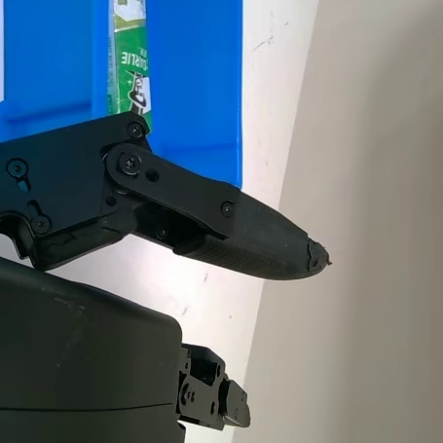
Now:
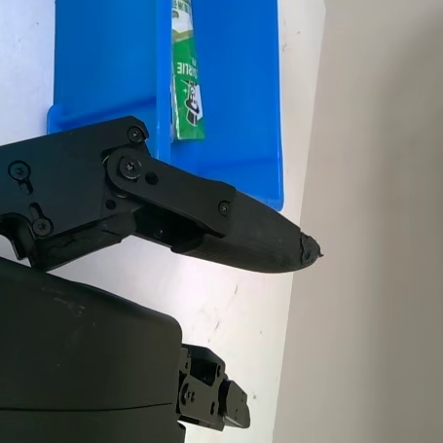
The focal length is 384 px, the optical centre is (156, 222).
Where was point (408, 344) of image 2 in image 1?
[379, 321]
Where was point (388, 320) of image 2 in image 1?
[362, 299]
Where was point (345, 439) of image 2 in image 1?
[316, 409]
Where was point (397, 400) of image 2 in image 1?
[366, 373]
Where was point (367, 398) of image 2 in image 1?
[338, 371]
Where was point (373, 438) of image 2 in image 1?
[342, 408]
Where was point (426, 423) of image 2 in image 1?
[391, 393]
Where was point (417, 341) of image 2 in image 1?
[387, 318]
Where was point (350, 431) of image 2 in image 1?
[321, 401]
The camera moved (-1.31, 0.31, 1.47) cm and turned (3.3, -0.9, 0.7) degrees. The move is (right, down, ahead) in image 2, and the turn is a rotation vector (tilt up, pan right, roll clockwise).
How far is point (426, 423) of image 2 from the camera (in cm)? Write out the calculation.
Match in image 1: (391, 393)
Lens distortion: small
With the camera's turn undone = (391, 393) rotated by (-3.3, 0.9, -0.7) degrees = (408, 419)
Disparity in x = 408 - 426 = -18 px
Pixels from centre = 408 - 156 = 252 px
Depth = (focal length * move right - pixels from centre * move ahead) / disparity = (384 * (-1.31) - 252 * 1.47) / (-18) = (-503.04 - 370.44) / (-18) = -873.48 / (-18) = 48.5 cm
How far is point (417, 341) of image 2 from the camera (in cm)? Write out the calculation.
Match in image 1: (387, 318)
Lens distortion: small
With the camera's turn undone = (387, 318) rotated by (-3.3, 0.9, -0.7) degrees = (400, 340)
Disparity in x = 400 - 417 = -17 px
Pixels from centre = 400 - 156 = 244 px
Depth = (focal length * move right - pixels from centre * move ahead) / disparity = (384 * (-1.31) - 244 * 1.47) / (-17) = (-503.04 - 358.68) / (-17) = -861.72 / (-17) = 50.7 cm
